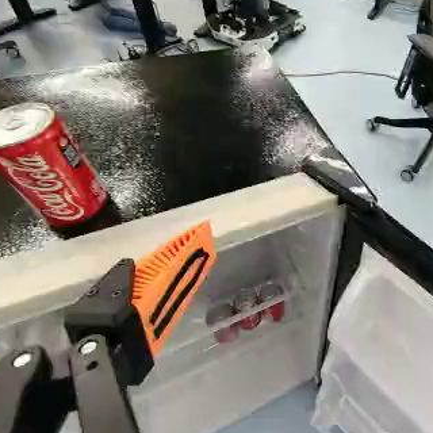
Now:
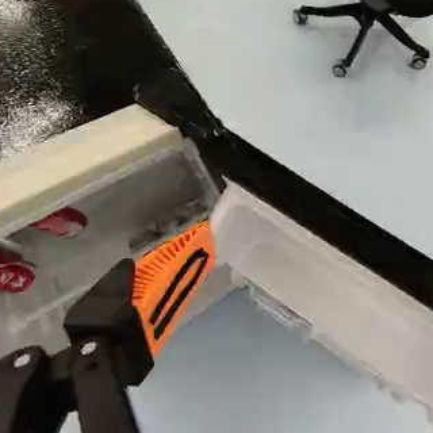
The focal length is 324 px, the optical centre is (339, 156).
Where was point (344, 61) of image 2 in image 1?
[412, 167]
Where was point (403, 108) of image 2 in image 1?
out of view
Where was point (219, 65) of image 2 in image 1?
hidden
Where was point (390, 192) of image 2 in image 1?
out of view
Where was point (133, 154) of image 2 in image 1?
[299, 212]
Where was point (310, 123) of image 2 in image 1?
hidden
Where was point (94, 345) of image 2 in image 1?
on the gripper
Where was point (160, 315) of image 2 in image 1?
on the gripper
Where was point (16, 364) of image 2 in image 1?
on the gripper
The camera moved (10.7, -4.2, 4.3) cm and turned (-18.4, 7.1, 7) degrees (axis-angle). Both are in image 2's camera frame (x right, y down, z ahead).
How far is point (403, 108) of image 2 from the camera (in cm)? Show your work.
Match in image 1: out of view, so can't triangulate
Depth ≈ 138.9 cm
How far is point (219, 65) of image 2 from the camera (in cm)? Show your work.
Match in image 1: hidden, so can't triangulate
Depth ≈ 140.3 cm
